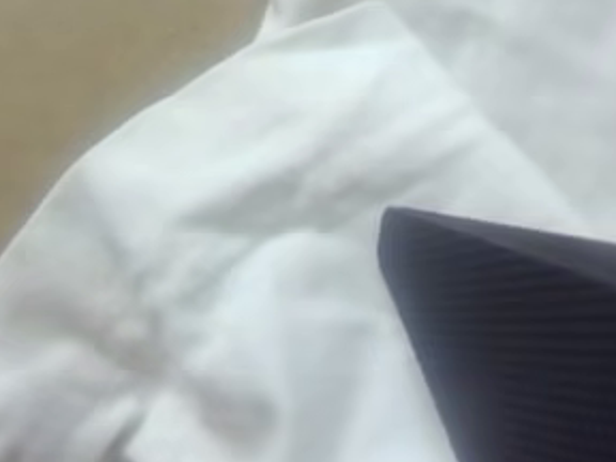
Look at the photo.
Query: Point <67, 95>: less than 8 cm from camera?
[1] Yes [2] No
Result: 2
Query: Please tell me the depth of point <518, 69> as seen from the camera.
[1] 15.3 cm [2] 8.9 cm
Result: 1
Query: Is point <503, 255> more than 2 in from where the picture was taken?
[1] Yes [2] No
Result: 1
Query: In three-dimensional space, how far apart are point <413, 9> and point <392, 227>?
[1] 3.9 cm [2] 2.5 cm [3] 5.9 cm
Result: 3
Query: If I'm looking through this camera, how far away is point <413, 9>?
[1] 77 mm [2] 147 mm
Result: 2
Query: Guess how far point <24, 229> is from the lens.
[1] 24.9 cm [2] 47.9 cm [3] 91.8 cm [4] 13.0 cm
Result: 4
